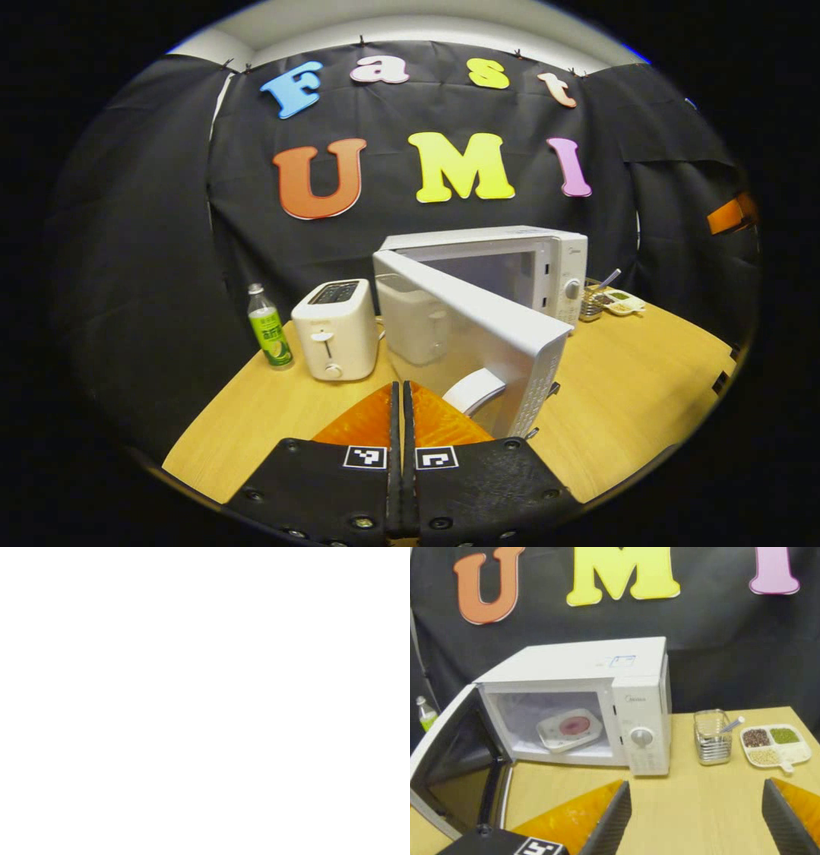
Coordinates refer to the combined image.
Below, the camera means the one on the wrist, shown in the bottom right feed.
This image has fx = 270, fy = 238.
- Is the surface at 560,779 less than 9.9 in away from where the picture was taken?
= No
- Which is the more faraway one, the surface at 625,734 or the surface at 509,607?
= surface at 509,607
- Check: the white microwave located at 619,696 nearer than 40 in to camera?
= Yes
- does the surface at 765,586 sit closer to the lens than the surface at 746,802 does
= No
- whats closer to the camera the surface at 762,752 or the surface at 577,724
= surface at 762,752
- Can you estimate how far the surface at 746,802 is from the white microwave located at 619,696 in inches? Number only.
= 13.0
